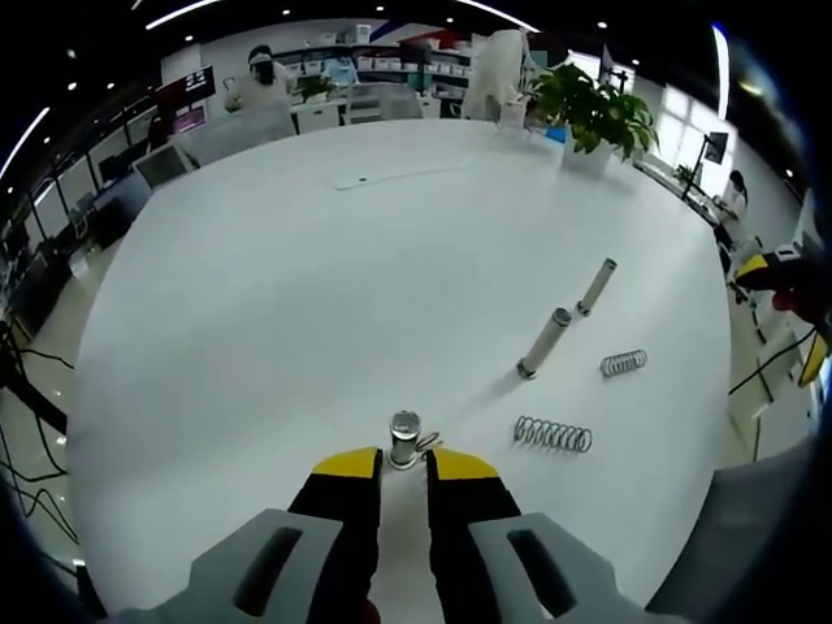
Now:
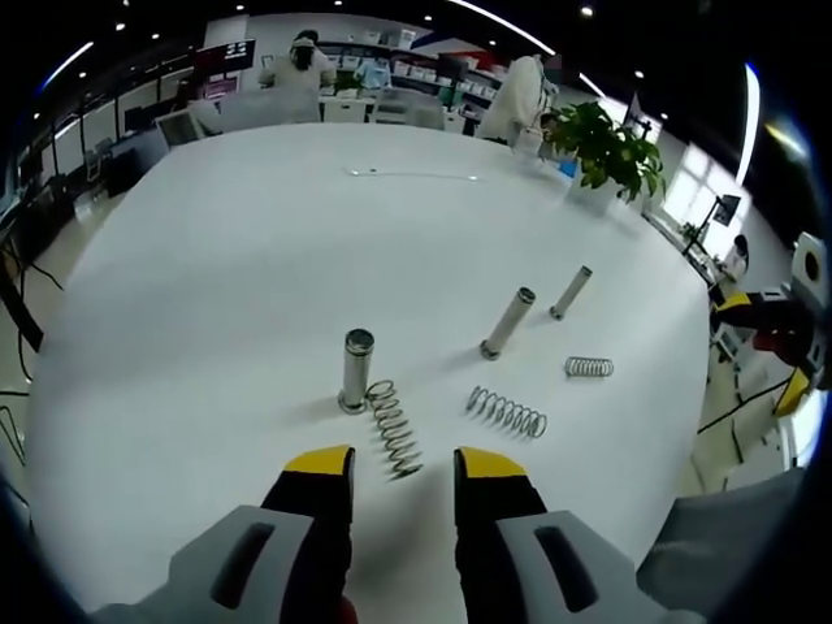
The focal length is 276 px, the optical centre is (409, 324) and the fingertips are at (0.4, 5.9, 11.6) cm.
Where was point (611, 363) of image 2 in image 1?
[644, 352]
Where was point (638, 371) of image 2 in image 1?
[668, 351]
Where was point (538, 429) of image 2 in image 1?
[585, 445]
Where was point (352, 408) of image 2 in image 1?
[403, 465]
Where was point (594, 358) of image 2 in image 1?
[627, 351]
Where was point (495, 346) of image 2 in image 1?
[533, 366]
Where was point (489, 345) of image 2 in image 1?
[526, 364]
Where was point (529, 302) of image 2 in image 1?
[565, 324]
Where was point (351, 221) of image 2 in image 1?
[353, 246]
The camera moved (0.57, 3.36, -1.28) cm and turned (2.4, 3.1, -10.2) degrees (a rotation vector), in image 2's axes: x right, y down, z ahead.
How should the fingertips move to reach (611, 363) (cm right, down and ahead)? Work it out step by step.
Match in image 1: (644, 352)
Lens distortion: too large to triangulate
Estimated depth ≈ 20.3 cm
Right of the camera ≈ 18.7 cm
Down from the camera ≈ 3.6 cm
Offset = (right, down, depth) − fingertips = (18.7, 3.6, 20.3) − (0.4, 5.9, 11.6) = (18.3, -2.3, 8.7) cm
Between the fingers? no
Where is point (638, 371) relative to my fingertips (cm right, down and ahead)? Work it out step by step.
Match in image 1: (668, 351)
Lens distortion: too large to triangulate
Estimated depth ≈ 21.8 cm
Right of the camera ≈ 24.9 cm
Down from the camera ≈ 5.1 cm
Offset = (right, down, depth) − fingertips = (24.9, 5.1, 21.8) − (0.4, 5.9, 11.6) = (24.5, -0.8, 10.2) cm
Between the fingers? no
